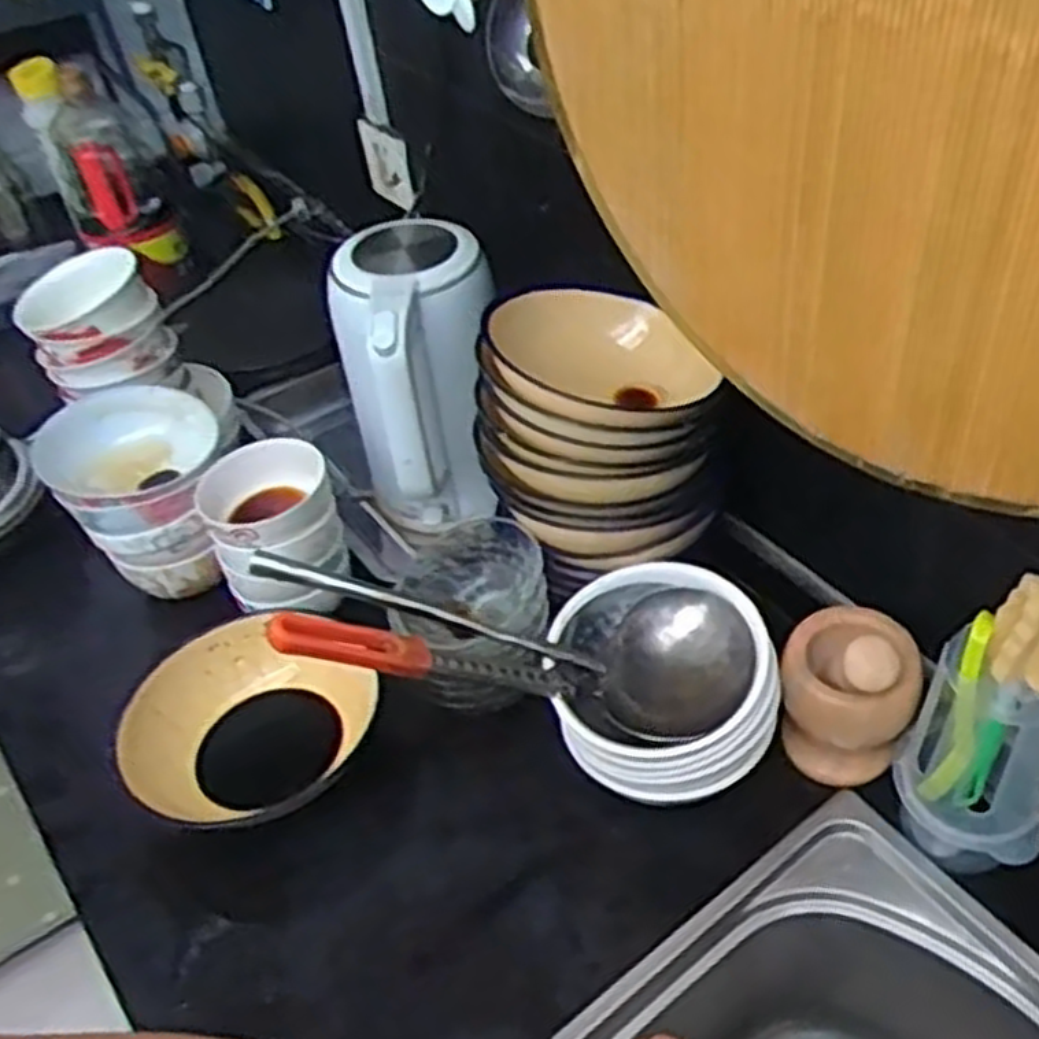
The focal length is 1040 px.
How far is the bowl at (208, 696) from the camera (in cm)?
81.7
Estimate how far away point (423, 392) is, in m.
0.88
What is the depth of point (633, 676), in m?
0.72
